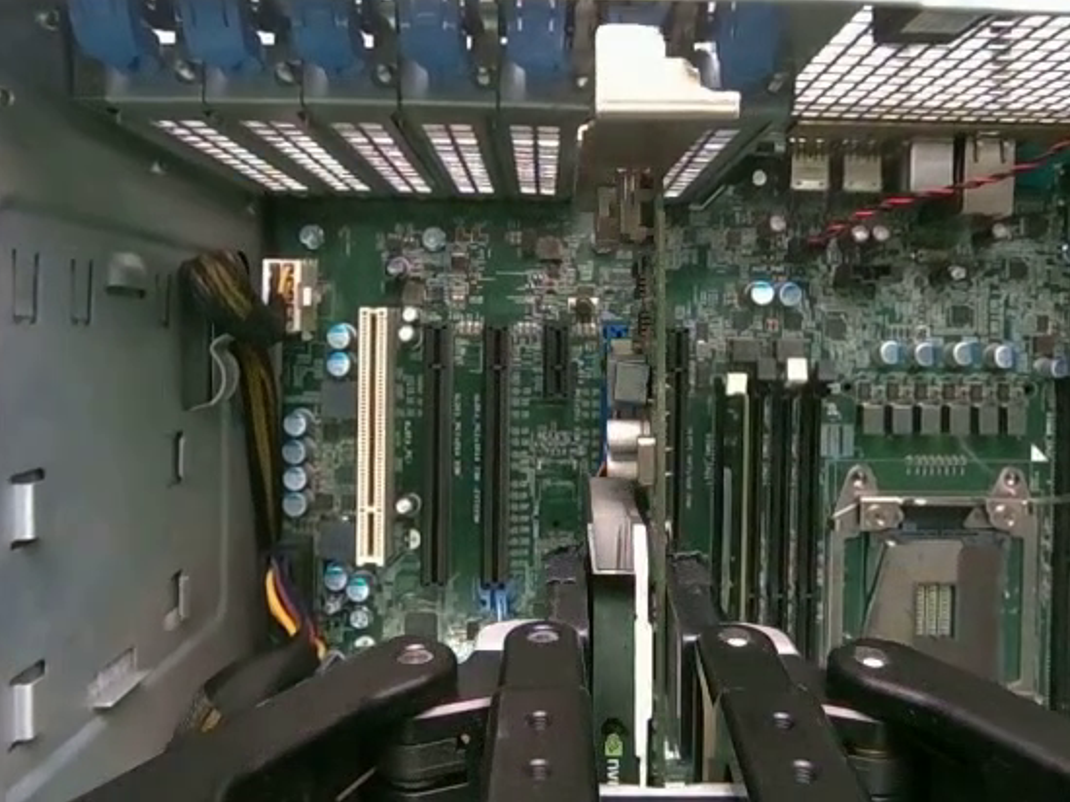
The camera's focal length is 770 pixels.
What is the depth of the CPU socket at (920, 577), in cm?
28.3
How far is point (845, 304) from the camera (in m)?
0.271
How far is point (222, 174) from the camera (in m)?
0.221
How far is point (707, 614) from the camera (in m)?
0.121
